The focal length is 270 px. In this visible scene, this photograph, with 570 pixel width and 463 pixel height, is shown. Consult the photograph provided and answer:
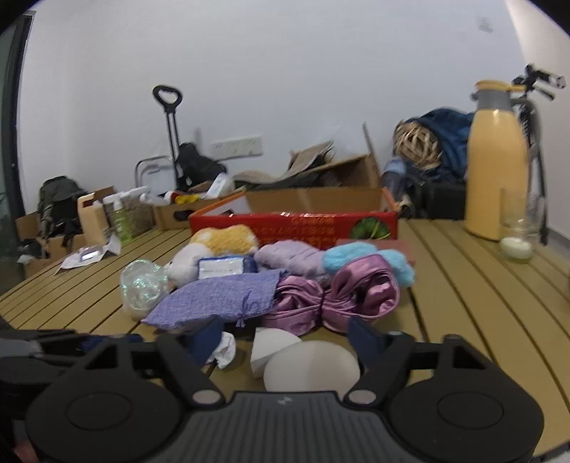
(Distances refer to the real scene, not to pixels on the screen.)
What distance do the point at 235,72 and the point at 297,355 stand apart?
1.273 meters

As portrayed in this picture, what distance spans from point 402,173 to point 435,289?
519 millimetres

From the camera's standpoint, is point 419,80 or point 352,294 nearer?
point 352,294

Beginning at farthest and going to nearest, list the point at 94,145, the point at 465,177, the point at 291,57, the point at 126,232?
1. the point at 94,145
2. the point at 291,57
3. the point at 465,177
4. the point at 126,232

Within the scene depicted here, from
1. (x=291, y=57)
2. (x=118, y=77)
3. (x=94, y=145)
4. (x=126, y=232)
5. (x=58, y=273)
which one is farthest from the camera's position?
(x=94, y=145)

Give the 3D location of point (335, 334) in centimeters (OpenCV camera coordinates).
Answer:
(4.4, 7.0, 22.9)

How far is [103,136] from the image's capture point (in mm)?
1238

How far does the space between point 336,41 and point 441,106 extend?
0.541 metres

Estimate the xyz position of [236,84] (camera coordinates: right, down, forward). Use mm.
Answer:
(-232, -800, 1029)

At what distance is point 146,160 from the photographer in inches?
49.36

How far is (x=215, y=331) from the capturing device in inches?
4.69

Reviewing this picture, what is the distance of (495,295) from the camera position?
241mm

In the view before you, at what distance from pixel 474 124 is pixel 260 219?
457mm

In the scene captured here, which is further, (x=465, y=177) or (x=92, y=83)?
(x=92, y=83)

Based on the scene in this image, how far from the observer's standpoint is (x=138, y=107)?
1.143m

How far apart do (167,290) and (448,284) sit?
1.084ft

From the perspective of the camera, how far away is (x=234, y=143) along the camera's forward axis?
3.760 ft

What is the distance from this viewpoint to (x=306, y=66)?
3.083 feet

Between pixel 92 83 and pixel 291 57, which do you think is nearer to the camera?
pixel 291 57

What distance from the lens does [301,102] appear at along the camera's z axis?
1.010m

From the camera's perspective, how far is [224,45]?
952mm

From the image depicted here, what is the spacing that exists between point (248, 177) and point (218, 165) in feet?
1.015

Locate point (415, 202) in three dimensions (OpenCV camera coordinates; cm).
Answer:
(30.1, -12.8, 55.9)
